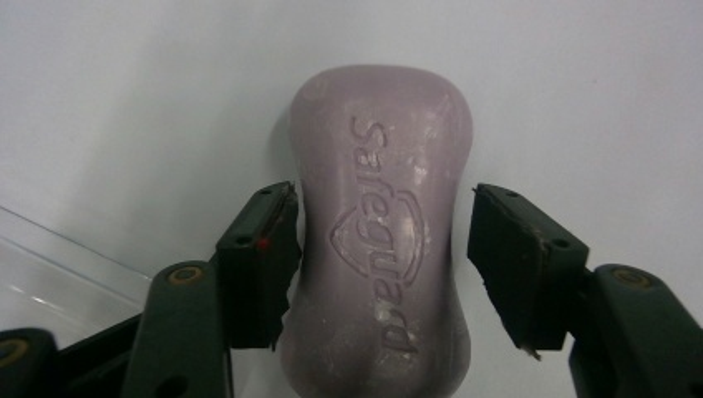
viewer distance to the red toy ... red toy not visible
lilac soap bar position in the image ... (378,166)
